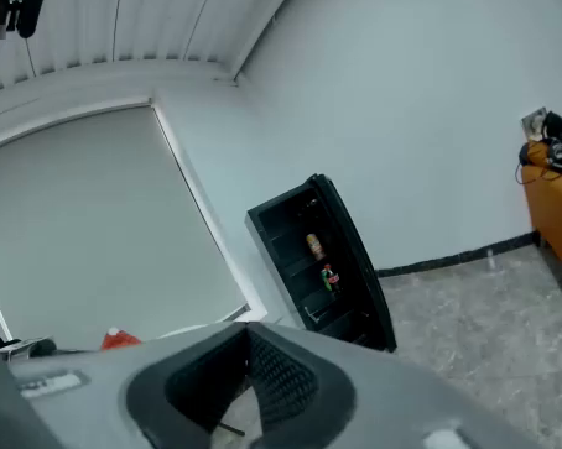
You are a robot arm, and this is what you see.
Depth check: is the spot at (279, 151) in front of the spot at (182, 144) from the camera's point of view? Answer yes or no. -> no
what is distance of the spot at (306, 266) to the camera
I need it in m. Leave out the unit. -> 1.12
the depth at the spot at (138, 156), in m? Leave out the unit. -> 1.16
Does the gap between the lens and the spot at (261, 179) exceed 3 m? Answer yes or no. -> no
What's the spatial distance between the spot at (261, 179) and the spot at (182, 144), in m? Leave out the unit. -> 0.73
